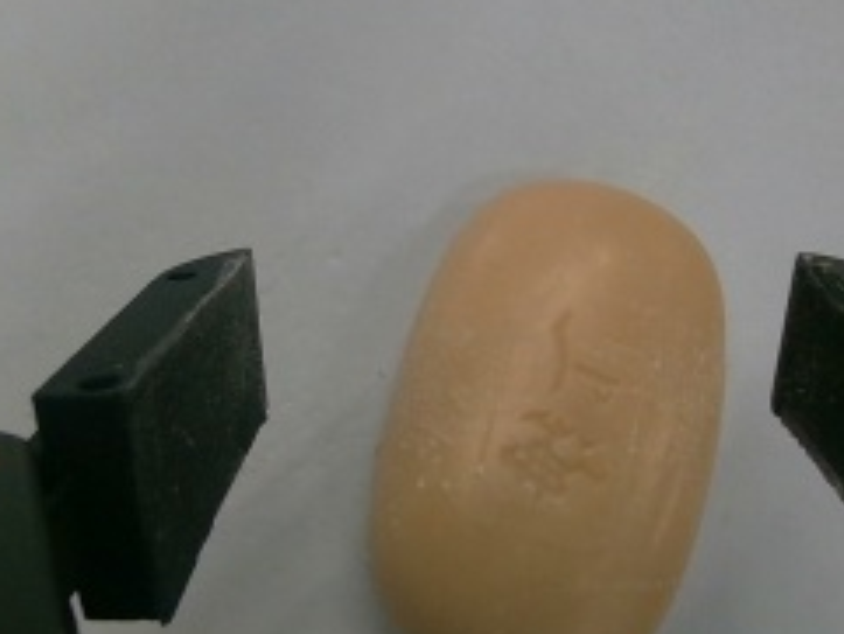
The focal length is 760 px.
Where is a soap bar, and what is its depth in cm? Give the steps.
Position in the image: (551, 432)
Edges: (393, 389), (708, 483)
Apparent span = sqrt((708 - 393)^2 + (483 - 389)^2) = 329 px
Actual span: about 5.8 cm
Distance = focal length * actual span / apparent span = 760 * 5.8 / 329 = 13.4 cm
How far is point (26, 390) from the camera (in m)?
0.146
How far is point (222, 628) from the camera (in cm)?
13.7
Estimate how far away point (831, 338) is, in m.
0.097
